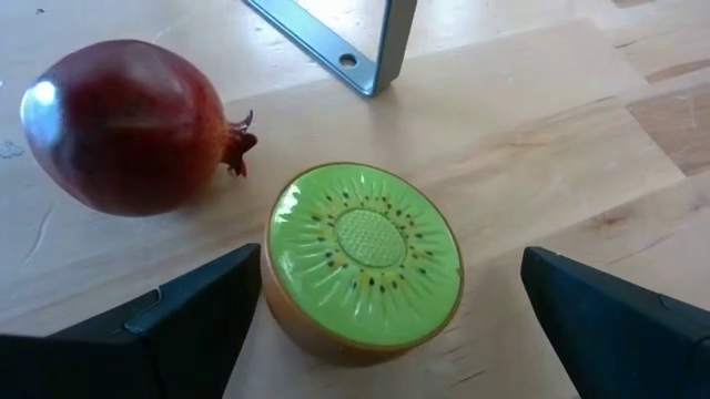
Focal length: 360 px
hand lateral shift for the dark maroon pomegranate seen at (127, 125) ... left by 2.5 in
